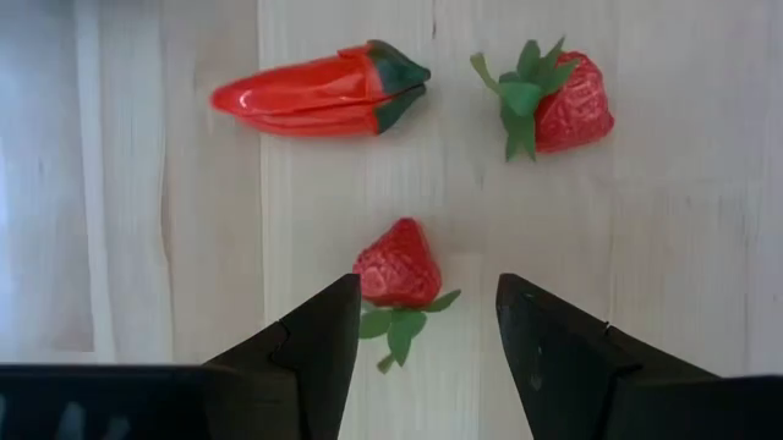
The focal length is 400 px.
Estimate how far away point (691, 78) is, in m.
0.14
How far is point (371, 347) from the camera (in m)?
0.16
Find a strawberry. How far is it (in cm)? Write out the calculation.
Location: (395, 267)
Edge pixels: (381, 237), (411, 307)
Size in pixels = sqrt((411 - 381)**2 + (307 - 237)**2) = 76 px
Actual size ~ 2.6 cm
Distance = focal length * actual size / size in pixels = 400 * 2.6 / 76 = 13.7 cm
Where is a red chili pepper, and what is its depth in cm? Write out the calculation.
Location: (338, 95)
Edge pixels: (249, 123), (428, 71)
Size in pixels = sqrt((428 - 249)**2 + (123 - 71)**2) = 186 px
Actual size ~ 6.6 cm
Distance = focal length * actual size / size in pixels = 400 * 6.6 / 186 = 14.2 cm
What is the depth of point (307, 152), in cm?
16.3
